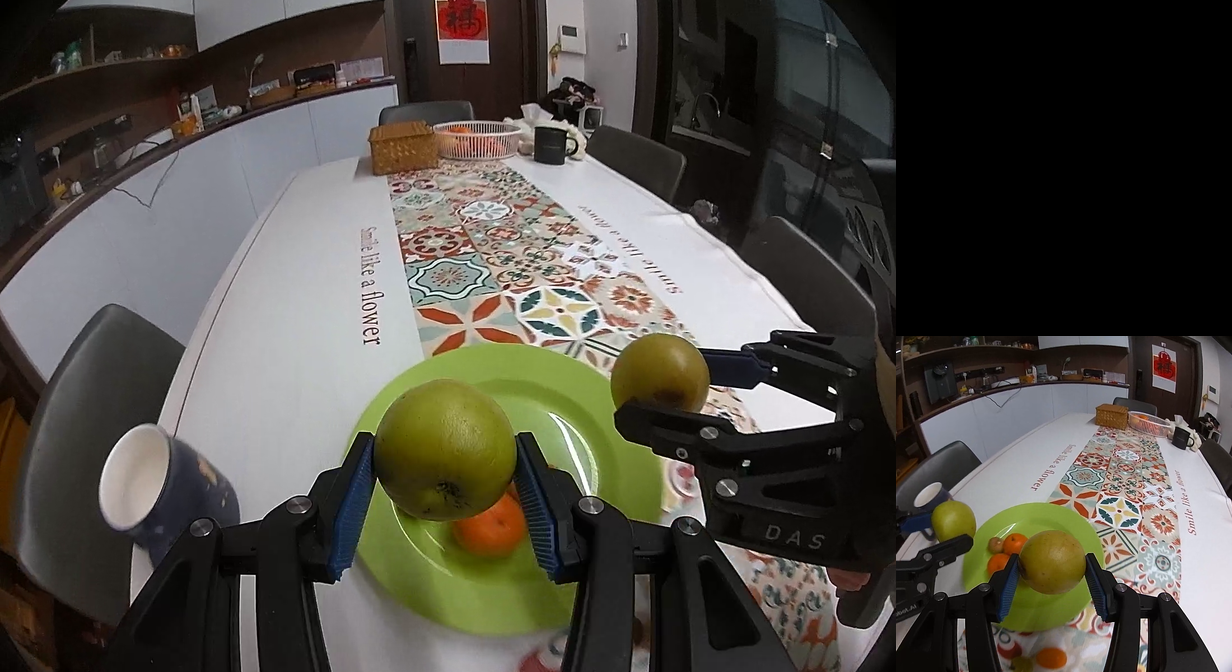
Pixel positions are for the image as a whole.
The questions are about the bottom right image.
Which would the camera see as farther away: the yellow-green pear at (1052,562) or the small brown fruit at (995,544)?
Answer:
small brown fruit
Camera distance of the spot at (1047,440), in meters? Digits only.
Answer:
0.59
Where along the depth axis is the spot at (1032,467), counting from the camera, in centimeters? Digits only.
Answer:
44
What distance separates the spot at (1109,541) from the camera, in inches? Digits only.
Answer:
10
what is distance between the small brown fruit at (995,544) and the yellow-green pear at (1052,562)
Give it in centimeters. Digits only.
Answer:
16
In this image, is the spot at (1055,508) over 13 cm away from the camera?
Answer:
Yes
